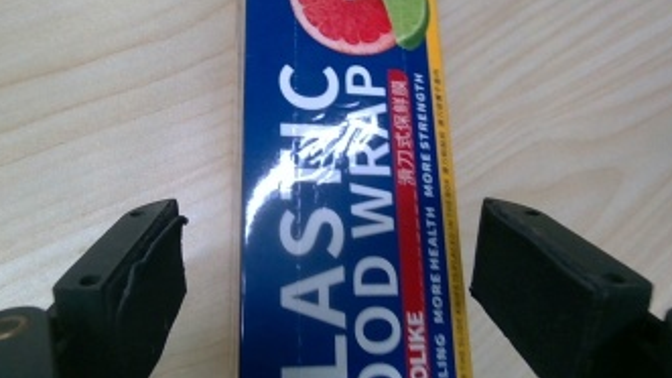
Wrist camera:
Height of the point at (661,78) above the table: 0.0 cm
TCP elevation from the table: 3.6 cm
